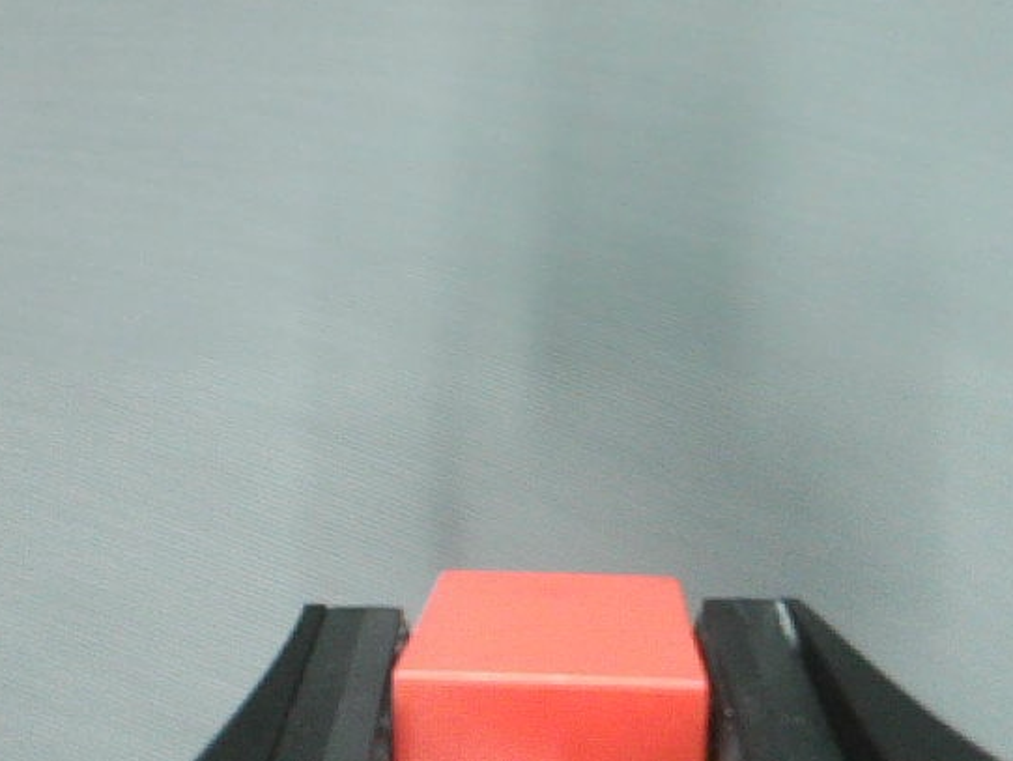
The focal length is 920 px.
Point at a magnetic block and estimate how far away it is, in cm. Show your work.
Pixel: (552, 689)
Opposite edges: (397, 732), (705, 732)
Apparent span = 705 - 397 = 308 px
Physical span ≈ 3.3 cm
Distance = focal length * physical span / apparent span = 920 * 3.3 / 308 = 9.9 cm
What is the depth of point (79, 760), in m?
0.250
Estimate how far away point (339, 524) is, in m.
0.261
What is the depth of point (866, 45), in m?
0.287
